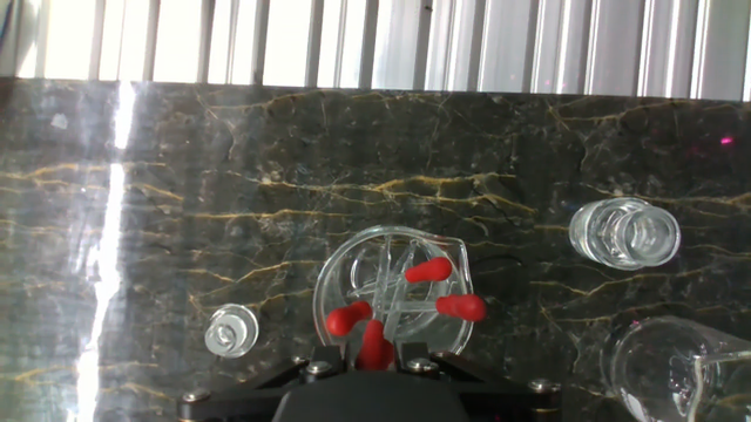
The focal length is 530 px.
What's the small vial at pixel (626, 232)'s width in centimetres? Roughly is fine.
4 cm
From the camera, how far is the loose cap at pixel (230, 331) in centimetres? Roughly is fine.
38 cm
Could you tell me whether the loose cap at pixel (230, 331) would fit into a gap 2 cm wide? Write 1 for yes and 0 for no.
0
Camera-to-small vial at pixel (626, 232) range in centimetres? Roughly is fine.
31 cm
